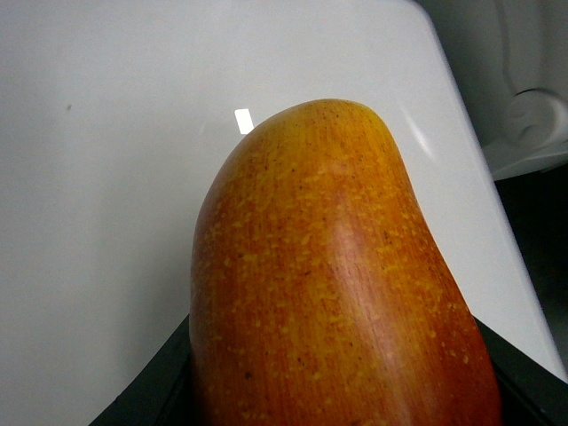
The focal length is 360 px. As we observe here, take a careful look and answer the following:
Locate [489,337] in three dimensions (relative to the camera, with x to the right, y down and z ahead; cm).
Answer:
(4.3, 2.6, 7.8)

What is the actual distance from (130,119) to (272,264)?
0.366 ft

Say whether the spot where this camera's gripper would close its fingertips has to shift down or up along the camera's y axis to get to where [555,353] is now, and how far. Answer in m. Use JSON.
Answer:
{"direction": "down", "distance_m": 0.041}

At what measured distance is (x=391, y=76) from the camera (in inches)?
7.36

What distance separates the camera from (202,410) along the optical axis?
6.7cm

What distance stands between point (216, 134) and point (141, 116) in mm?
30

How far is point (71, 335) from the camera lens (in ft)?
0.367

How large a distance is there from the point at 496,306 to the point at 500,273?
1.7 centimetres

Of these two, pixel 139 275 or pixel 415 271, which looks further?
pixel 139 275

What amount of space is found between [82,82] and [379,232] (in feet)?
0.441

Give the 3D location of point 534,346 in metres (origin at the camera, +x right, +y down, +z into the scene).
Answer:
(0.112, 0.059, 0.165)

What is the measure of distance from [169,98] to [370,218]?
118 mm

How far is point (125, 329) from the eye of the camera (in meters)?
0.117

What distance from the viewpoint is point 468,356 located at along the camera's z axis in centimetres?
6.4

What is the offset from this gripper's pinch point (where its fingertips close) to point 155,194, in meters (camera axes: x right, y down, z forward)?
(-0.060, -0.032, 0.034)

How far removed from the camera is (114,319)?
0.116 metres

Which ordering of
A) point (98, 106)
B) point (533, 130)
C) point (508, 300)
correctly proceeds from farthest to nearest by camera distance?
point (533, 130) → point (508, 300) → point (98, 106)

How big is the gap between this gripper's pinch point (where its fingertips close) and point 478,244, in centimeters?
11.3

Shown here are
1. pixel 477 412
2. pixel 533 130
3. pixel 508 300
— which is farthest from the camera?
pixel 533 130

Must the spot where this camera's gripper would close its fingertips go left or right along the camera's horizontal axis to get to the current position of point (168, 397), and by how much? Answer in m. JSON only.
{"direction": "left", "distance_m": 0.031}

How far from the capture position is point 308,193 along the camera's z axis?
0.064 metres

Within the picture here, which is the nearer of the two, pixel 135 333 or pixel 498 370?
pixel 498 370

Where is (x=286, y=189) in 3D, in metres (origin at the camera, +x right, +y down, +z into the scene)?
(-0.001, -0.006, 0.065)

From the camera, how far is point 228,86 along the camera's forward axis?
0.159m

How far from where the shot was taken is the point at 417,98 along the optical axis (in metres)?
0.187

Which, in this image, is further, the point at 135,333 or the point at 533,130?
the point at 533,130

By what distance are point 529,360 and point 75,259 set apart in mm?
130
